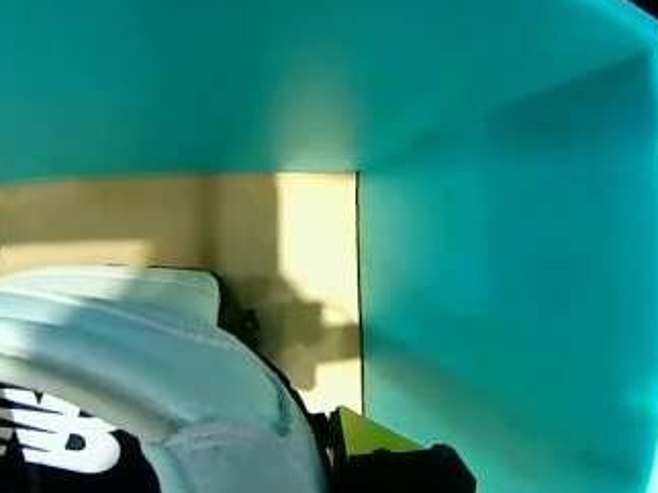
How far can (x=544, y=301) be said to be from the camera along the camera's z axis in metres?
0.084

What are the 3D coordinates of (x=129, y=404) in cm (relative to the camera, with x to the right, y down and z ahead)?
(-3.4, 2.7, 6.6)

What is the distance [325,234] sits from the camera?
179 millimetres

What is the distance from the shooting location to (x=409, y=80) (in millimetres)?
80

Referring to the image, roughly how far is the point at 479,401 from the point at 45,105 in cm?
12.7

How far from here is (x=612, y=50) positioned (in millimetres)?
56

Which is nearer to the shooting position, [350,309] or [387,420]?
[387,420]

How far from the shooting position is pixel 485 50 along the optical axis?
6.4cm

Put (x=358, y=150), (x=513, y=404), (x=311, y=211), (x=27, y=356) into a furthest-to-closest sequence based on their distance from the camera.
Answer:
(x=311, y=211), (x=358, y=150), (x=513, y=404), (x=27, y=356)

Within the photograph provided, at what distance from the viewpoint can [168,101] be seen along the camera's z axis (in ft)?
0.271

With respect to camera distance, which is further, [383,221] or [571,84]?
[383,221]

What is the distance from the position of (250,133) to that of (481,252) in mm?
69

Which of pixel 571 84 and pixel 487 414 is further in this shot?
pixel 487 414

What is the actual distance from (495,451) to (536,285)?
46 mm

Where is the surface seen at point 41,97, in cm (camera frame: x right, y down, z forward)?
(-5.7, -3.0, 6.9)

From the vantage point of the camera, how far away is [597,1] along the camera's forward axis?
46mm

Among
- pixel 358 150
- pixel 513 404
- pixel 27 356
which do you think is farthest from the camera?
pixel 358 150

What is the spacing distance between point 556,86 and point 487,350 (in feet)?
0.217

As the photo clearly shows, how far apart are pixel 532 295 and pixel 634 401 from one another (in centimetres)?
3.4

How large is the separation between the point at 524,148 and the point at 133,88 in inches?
3.26

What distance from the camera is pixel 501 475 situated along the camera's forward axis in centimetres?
9.5

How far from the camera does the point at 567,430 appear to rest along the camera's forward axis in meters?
0.076

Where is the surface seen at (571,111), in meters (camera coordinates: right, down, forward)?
(0.048, -0.027, 0.073)
